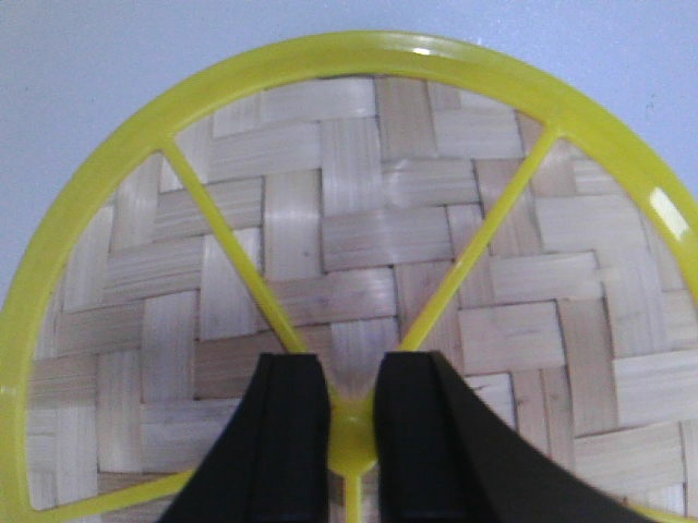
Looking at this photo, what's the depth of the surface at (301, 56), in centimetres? About 15.5 centimetres from the camera.
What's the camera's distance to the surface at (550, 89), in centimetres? About 15.0 centimetres.
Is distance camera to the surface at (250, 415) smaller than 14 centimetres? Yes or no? yes
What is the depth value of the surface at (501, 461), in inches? Its depth is about 2.9 inches.
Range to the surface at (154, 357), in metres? 0.136 metres from the camera.
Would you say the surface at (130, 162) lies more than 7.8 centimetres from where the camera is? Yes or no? yes
